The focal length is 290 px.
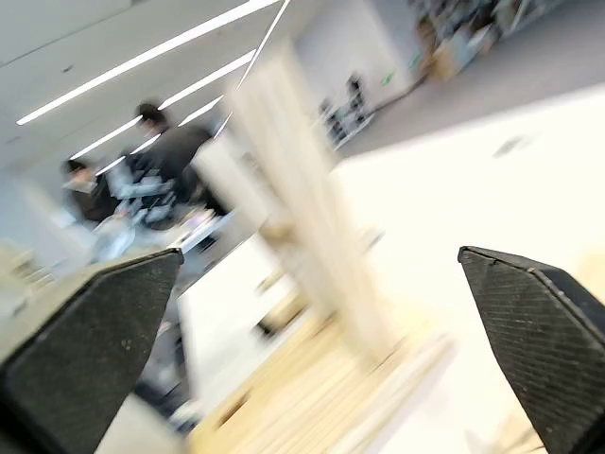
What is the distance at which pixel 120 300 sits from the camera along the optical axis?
2.66 inches

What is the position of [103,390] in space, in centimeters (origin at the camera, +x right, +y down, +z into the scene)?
(-4.5, 3.2, 6.2)

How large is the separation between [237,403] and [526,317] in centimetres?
32.5

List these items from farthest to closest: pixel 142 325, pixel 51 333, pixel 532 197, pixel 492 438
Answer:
pixel 532 197
pixel 492 438
pixel 142 325
pixel 51 333

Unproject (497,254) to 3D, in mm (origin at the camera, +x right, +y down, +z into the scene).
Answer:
(51, 4, 80)

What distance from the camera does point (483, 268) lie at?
0.085 meters

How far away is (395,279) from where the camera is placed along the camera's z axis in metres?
0.336

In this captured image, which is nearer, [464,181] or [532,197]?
[532,197]

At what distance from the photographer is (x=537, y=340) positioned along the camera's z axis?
0.064 metres

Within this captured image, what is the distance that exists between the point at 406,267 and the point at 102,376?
0.321 meters

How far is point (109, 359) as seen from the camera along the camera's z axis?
0.208 ft

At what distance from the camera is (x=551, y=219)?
0.269m

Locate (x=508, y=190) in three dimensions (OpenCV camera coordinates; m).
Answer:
(0.230, -0.059, 0.343)

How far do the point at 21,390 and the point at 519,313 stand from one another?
0.324 ft

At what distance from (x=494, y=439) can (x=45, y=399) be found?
204mm

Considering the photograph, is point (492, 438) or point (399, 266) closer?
point (492, 438)

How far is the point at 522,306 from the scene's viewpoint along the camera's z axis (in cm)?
6.8

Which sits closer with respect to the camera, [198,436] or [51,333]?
[51,333]

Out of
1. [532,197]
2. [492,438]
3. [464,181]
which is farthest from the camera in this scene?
[464,181]

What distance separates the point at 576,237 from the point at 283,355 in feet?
1.005

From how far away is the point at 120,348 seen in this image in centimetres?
6.7

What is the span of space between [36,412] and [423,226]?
0.398 m

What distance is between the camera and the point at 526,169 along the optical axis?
0.355m
